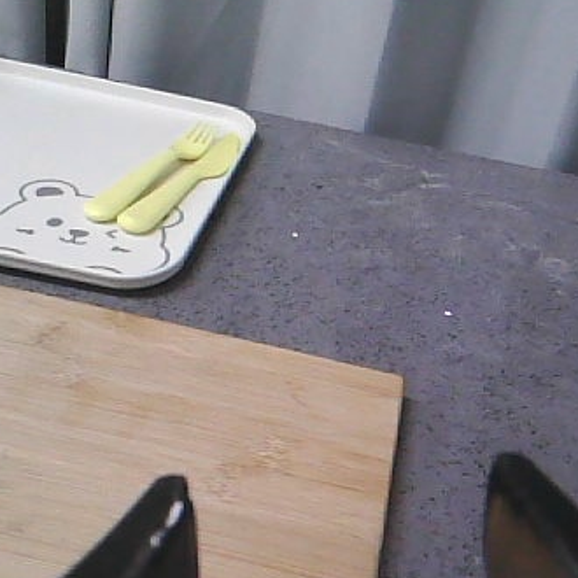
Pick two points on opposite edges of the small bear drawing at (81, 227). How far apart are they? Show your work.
Real size ≈ 10.4 cm
Endpoints: (2, 208), (168, 248)
Size in the image = sqrt((168 - 2)^2 + (248 - 208)^2) = 171 px
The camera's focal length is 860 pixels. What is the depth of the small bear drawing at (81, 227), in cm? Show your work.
Distance from the camera = focal length * real size / size in the image = 860 * 10.4 / 171 = 52.3 cm
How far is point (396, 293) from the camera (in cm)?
53.2
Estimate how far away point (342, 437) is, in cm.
39.2
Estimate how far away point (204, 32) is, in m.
0.74
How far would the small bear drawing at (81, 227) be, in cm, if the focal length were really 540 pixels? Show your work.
Distance from the camera = focal length * real size / size in the image = 540 * 10.4 / 171 = 32.8 cm
